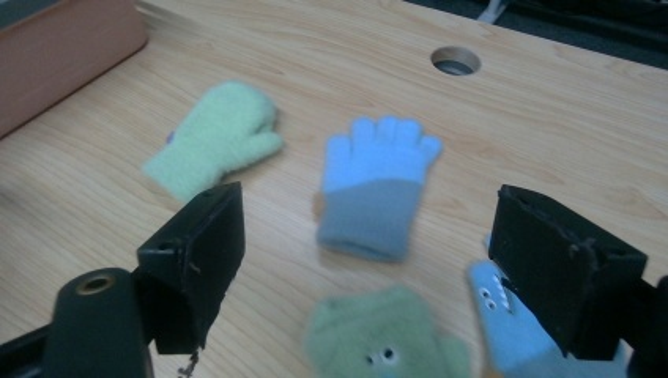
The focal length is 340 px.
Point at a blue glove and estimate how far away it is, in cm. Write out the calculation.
Position in the image: (375, 185)
Opposite edges: (325, 168), (419, 200)
Span in the image = √((419 − 325)² + (200 − 168)²) = 99 px
Physical span ≈ 7.3 cm
Distance = focal length × physical span / span in the image = 340 × 7.3 / 99 = 25.1 cm
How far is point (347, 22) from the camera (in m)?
0.389
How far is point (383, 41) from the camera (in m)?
0.367
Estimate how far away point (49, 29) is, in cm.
28.2
